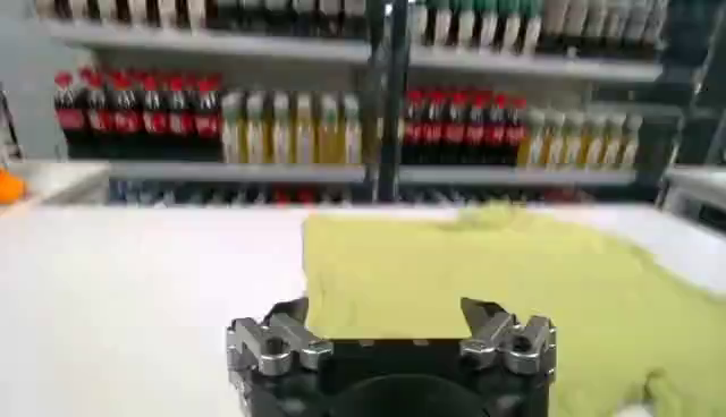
pixel column 42, row 126 or pixel column 395, row 330 nearer to camera
Use a full sentence. Answer: Weighing pixel column 42, row 126 against pixel column 395, row 330 for camera distance, the nearer is pixel column 395, row 330.
pixel column 280, row 154 or pixel column 204, row 241 nearer to camera
Use a full sentence. Answer: Weighing pixel column 280, row 154 against pixel column 204, row 241 for camera distance, the nearer is pixel column 204, row 241.
pixel column 648, row 185 or pixel column 398, row 144 nearer to camera
Use a full sentence. Answer: Weighing pixel column 648, row 185 against pixel column 398, row 144 for camera distance, the nearer is pixel column 398, row 144.
Pixel column 395, row 330 to pixel column 398, row 144, how far? Round it. Use a full sentence. Answer: The estimated distance from pixel column 398, row 144 to pixel column 395, row 330 is 0.79 m.
dist pixel column 280, row 154 to pixel column 306, row 238? Round it. Use a full sentence. Answer: Going straight from pixel column 280, row 154 to pixel column 306, row 238 covers 0.65 m.
